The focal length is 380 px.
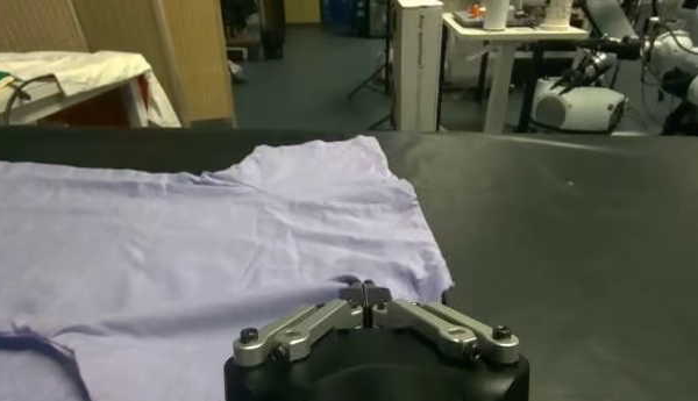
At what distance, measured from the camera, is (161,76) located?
79.72 inches

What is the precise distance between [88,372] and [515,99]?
10.566 ft

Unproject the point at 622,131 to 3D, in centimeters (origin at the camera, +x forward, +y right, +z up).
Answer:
(236.6, 169.3, 42.3)

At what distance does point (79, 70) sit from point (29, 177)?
2.036ft

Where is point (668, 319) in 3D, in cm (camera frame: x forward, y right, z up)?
(23.7, 19.7, -7.3)

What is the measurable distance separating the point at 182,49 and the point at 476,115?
1.996 m

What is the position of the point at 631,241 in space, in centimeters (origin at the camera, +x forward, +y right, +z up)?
(30.0, 22.1, -3.2)

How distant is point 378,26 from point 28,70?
17.728ft

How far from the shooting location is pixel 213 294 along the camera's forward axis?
0.863 ft

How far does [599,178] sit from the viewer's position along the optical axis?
0.381 meters

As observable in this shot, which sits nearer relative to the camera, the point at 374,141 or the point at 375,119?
the point at 374,141

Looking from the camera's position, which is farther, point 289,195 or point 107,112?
point 107,112

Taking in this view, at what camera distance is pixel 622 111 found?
7.825ft

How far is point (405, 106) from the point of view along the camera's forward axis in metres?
1.168

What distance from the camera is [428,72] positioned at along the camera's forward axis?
3.647 feet

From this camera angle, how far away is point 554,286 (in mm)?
262

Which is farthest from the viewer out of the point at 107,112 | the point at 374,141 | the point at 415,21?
the point at 107,112

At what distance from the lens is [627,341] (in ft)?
0.735

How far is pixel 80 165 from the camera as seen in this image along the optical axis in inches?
17.68

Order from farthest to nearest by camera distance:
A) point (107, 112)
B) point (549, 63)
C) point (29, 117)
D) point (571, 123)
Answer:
point (549, 63) → point (571, 123) → point (107, 112) → point (29, 117)

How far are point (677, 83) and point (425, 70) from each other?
3.615 feet

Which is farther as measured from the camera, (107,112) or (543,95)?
(543,95)

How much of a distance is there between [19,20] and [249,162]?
223.3 centimetres
